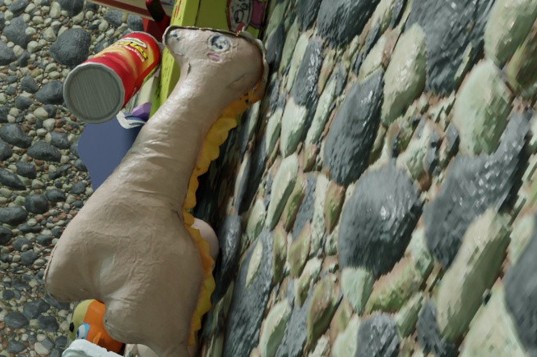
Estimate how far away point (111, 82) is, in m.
0.67
